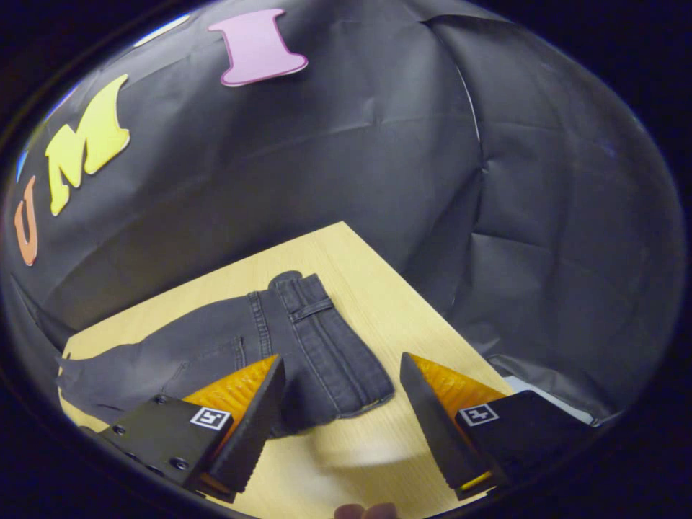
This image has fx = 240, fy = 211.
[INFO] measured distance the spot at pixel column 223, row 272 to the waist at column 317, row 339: 0.31 m
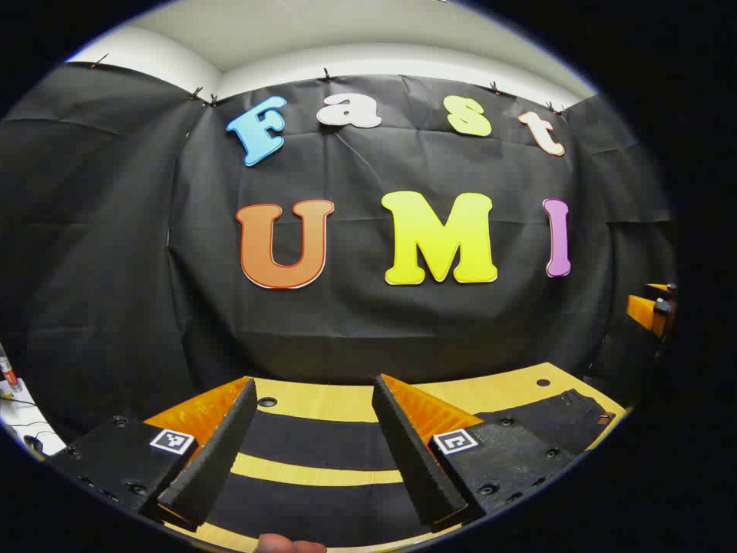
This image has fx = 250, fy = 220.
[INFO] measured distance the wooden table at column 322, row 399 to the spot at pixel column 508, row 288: 0.64 m
